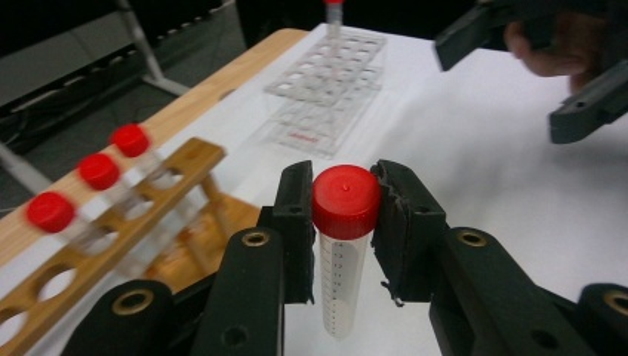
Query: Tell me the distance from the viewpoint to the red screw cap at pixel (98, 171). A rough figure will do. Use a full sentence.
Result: From the lens, the red screw cap at pixel (98, 171) is about 0.18 m away.
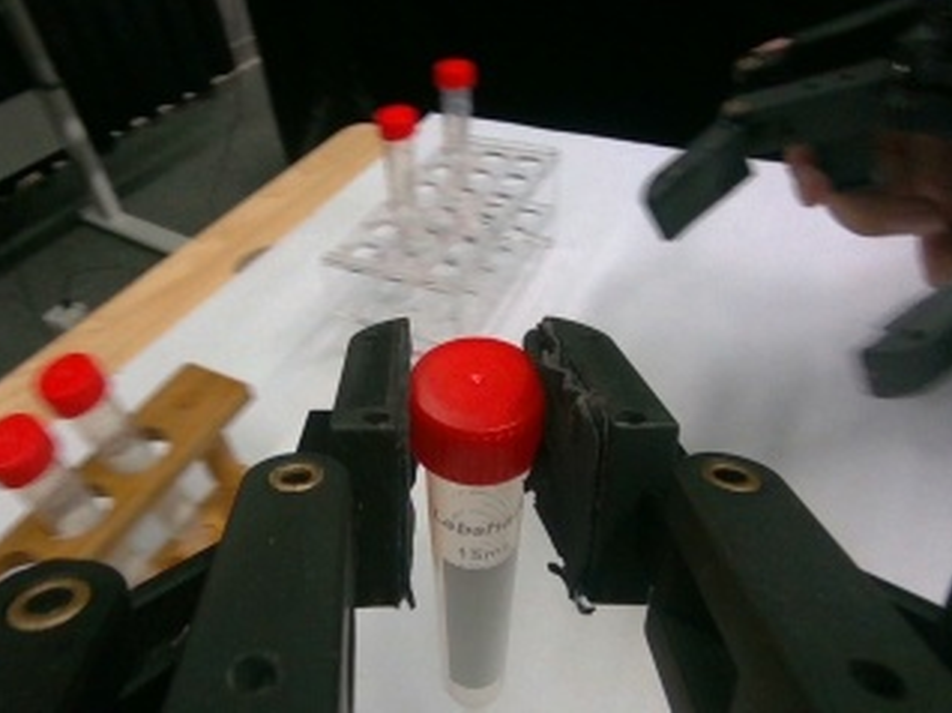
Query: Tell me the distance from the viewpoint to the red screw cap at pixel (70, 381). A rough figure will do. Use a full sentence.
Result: From the lens, the red screw cap at pixel (70, 381) is about 0.21 m away.
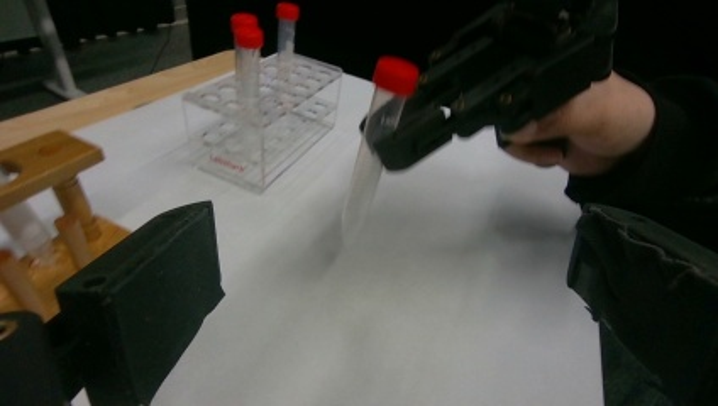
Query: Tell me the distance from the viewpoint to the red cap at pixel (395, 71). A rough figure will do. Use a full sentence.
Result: From the lens, the red cap at pixel (395, 71) is about 0.17 m away.
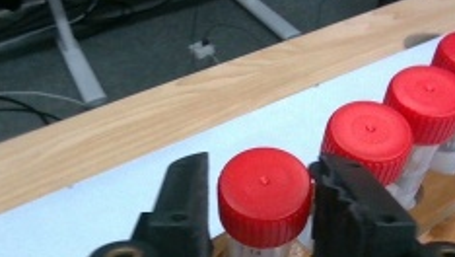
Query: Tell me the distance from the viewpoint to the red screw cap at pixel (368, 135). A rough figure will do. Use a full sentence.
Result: From the lens, the red screw cap at pixel (368, 135) is about 0.09 m away.
